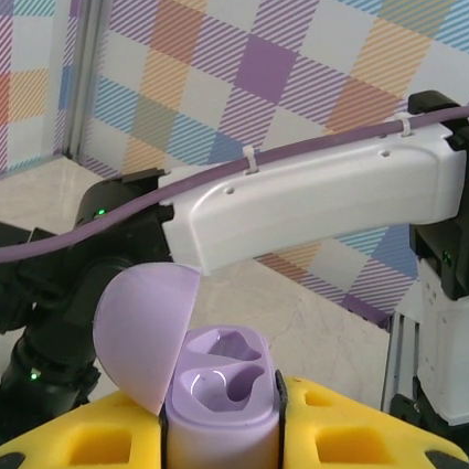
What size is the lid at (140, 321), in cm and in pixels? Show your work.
True size ≈ 2.3 cm
Opposite edges: (120, 388), (159, 263)
Size in pixels = √((159 - 120)² + (388 - 263)²) = 131 px
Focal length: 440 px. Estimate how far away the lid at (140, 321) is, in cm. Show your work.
Distance from the camera = focal length · true size / size in pixels = 440 · 2.3 / 131 = 7.7 cm
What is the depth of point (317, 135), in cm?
73.6
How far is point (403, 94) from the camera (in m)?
0.66
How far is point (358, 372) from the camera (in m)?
0.64
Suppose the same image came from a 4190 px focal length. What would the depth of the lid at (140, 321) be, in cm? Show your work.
Distance from the camera = focal length · true size / size in pixels = 4190 · 2.3 / 131 = 73.6 cm
